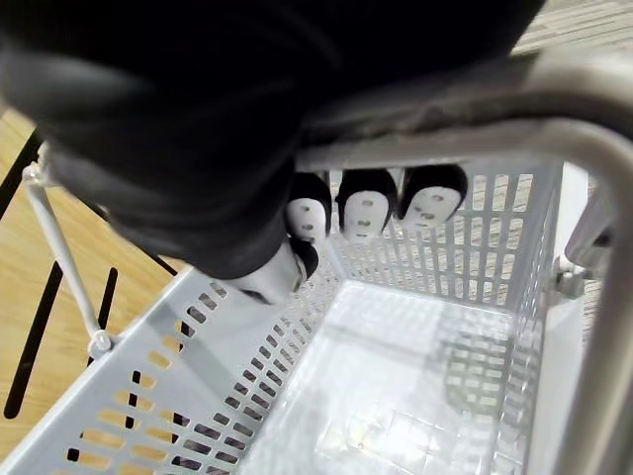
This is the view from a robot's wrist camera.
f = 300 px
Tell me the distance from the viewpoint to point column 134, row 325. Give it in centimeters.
20.2 centimeters.
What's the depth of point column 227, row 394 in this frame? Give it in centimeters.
27.4 centimeters.
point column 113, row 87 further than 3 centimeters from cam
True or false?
True.
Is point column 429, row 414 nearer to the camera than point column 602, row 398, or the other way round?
Point column 602, row 398.
